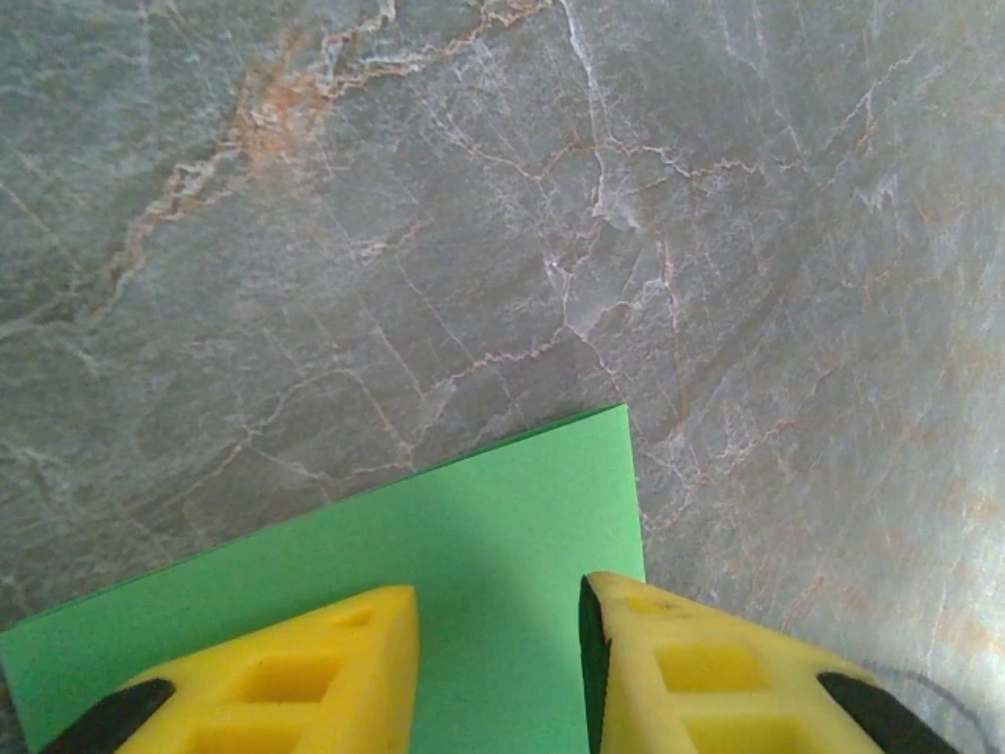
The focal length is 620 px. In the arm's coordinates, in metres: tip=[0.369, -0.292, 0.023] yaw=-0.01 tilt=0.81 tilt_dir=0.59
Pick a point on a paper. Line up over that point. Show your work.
Paper: at (471, 536)
Where the gripper would land: (466, 590)
Gap right in the image ≈ 0.001 m
Gap up in the image ≈ 0.009 m
Image right, in the arm's axes = (cos(yaw), sin(yaw)) = (cos(-0.01), sin(-0.01)) = (1.000, -0.010)
Image up, in the arm's axes = (-sin(yaw), cos(yaw)) = (0.010, 1.000)
Move = gap right × image right + gap up × image up = 0.001 × (1.000, -0.010) + 0.009 × (0.010, 1.000) = (0.001, 0.009) m
Target = tip + move = (0.369, -0.292) + (0.001, 0.009) = (0.370, -0.283) m
Length of the move = √(0.001² + 0.009²) = 0.009 m
Lined up before the move (within 0.02 m)? 0.009 < 0.02, so yes
